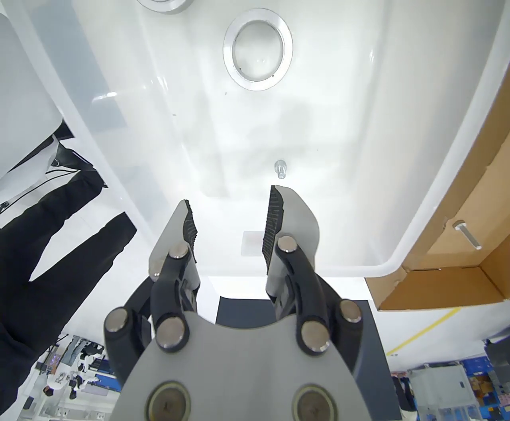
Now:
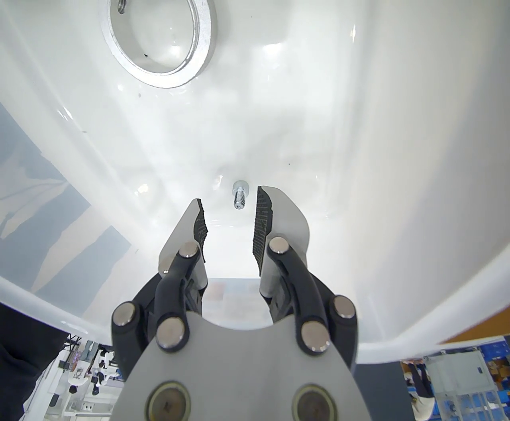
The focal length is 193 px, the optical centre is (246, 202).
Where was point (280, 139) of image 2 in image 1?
[315, 132]
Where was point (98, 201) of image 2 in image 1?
[163, 173]
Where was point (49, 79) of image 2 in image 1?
[160, 73]
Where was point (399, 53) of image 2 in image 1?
[396, 82]
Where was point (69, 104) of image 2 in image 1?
[170, 93]
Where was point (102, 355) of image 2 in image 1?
[81, 358]
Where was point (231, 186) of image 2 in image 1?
[273, 165]
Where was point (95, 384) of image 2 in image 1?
[73, 388]
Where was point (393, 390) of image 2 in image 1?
[380, 385]
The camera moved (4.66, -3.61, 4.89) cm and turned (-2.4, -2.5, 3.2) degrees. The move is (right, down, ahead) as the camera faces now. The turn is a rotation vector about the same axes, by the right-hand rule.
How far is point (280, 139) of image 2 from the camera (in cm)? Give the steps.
Same point in image 1: (315, 132)
Lens distortion: small
Without the rotation = (315, 132) rotated by (2.4, 2.5, -3.2) degrees = (322, 117)
Shift in x = 322 - 280 = 42 px
Pixels from centre = 322 - 246 = 76 px
Depth = (focal length * move right - pixels from centre * move ahead) / shift = (193 * 4.66 - 76 * 4.89) / 42 = (899.38 - 371.64) / 42 = 527.74 / 42 = 12.6 cm
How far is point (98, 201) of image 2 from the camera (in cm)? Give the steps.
Same point in image 1: (163, 173)
Lens distortion: small
Without the rotation = (163, 173) rotated by (2.4, 2.5, -3.2) degrees = (171, 170)
Shift in x = 171 - 98 = 73 px
Pixels from centre = 171 - 246 = -75 px
Depth = (focal length * move right - pixels from centre * move ahead) / shift = (193 * 4.66 - (-75) * 4.89) / 73 = (899.38 - (-366.75)) / 73 = 1266.13 / 73 = 17.3 cm
